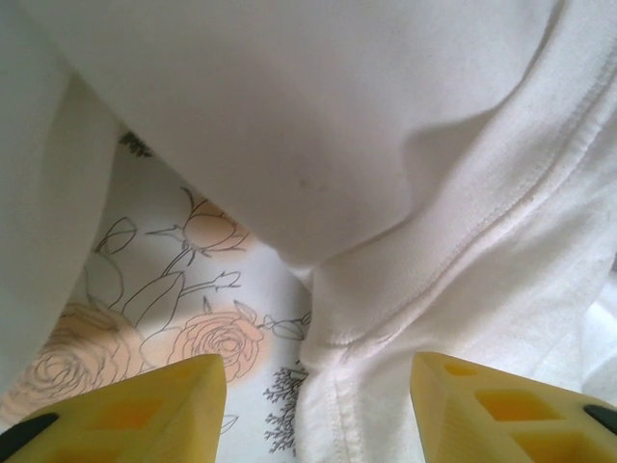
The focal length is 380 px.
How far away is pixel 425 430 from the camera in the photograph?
0.273 ft

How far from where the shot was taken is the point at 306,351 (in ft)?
0.394

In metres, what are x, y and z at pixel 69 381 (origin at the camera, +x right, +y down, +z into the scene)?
(-0.065, 0.040, 0.100)

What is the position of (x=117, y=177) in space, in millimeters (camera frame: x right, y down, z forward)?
(-47, -13, 90)

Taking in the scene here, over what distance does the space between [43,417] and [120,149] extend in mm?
57

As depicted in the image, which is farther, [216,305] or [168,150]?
[216,305]

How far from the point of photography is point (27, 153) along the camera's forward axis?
0.082 meters

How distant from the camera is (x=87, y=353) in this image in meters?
0.100

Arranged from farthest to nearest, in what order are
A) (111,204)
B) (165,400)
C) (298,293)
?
(298,293), (111,204), (165,400)

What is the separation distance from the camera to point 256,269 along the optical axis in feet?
0.364

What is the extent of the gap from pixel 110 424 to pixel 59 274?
4.2cm

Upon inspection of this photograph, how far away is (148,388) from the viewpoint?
0.072m

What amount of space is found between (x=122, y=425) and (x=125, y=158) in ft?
0.191

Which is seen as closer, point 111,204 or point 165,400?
point 165,400

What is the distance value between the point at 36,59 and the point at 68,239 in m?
0.040

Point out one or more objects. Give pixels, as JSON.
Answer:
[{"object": "shirt", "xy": [386, 327]}]

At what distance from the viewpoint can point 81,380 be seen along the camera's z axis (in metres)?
0.101

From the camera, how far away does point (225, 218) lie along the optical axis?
0.103m
